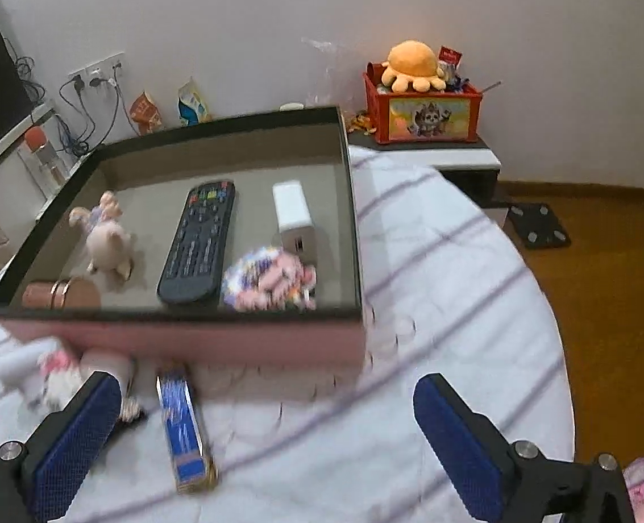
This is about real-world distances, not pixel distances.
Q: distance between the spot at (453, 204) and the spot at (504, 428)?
7.4 inches.

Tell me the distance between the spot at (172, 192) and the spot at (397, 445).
12.2 inches.

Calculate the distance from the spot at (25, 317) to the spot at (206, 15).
41.3 inches.

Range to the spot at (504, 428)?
6.3 inches.

